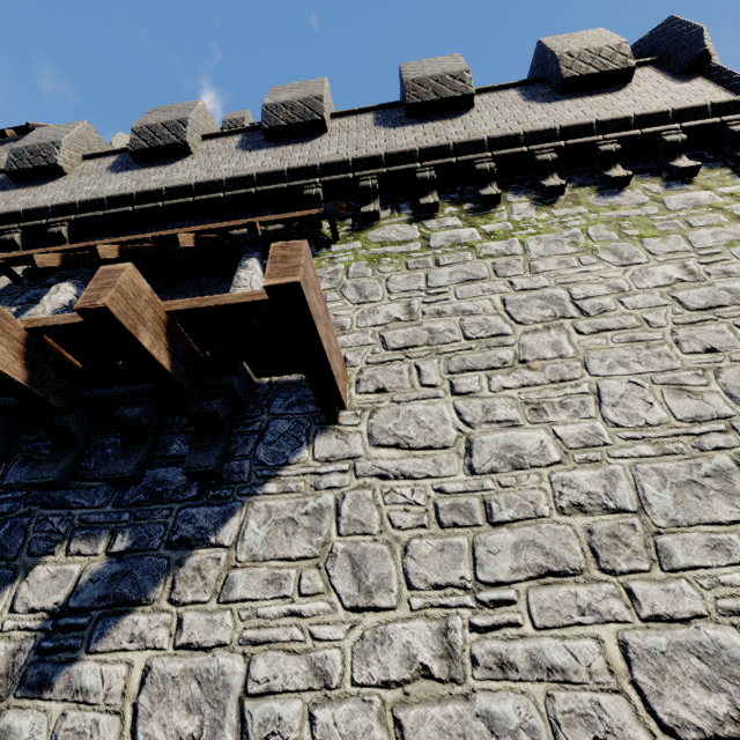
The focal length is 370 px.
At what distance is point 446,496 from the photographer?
3.36 metres

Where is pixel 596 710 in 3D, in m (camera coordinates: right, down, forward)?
(1.47, 2.21, 2.40)

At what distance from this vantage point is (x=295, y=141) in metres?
7.70

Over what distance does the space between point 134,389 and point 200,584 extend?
2.17 meters

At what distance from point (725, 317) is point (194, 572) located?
607 cm

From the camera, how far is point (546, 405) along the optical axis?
3.78 meters

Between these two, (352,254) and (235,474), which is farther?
(352,254)

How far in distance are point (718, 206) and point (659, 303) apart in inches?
94.8

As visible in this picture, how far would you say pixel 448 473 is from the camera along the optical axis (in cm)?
349

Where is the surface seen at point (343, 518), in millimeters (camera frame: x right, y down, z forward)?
(-237, 1352, 3367)

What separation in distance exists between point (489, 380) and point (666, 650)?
2462mm

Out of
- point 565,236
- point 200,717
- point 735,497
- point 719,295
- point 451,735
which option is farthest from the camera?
point 565,236

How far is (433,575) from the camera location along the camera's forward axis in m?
3.00

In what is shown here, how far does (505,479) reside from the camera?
3383mm

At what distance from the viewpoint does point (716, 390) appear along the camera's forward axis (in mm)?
3627

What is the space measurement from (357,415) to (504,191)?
192 inches

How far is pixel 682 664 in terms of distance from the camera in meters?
2.48

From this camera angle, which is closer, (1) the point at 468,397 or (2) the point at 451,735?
(2) the point at 451,735

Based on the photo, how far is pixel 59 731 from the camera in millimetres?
2719

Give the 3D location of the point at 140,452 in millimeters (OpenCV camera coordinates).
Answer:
(-2424, 873, 3908)

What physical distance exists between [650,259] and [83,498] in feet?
23.9

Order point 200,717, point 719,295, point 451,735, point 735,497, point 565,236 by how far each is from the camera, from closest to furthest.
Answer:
1. point 451,735
2. point 200,717
3. point 735,497
4. point 719,295
5. point 565,236

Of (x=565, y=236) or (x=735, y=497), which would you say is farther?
(x=565, y=236)
